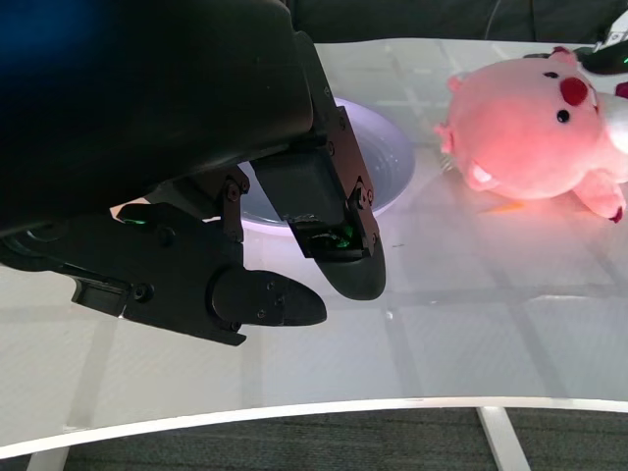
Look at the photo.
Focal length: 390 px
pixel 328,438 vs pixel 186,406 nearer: pixel 186,406
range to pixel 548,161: 27 cm
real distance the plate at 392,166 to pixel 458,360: 17 cm
